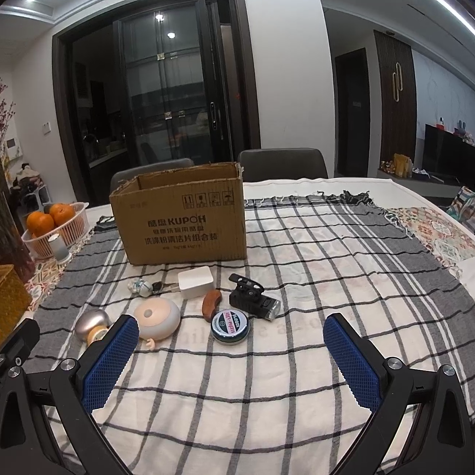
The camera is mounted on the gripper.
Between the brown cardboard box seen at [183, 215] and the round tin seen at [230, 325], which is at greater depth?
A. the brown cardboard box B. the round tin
A.

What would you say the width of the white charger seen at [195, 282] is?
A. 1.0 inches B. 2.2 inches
B.

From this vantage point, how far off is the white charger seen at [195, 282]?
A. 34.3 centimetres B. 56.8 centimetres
A.

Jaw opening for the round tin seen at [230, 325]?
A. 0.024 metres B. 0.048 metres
B.

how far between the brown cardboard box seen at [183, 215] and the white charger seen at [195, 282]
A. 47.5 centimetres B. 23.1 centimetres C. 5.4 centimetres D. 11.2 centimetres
D.

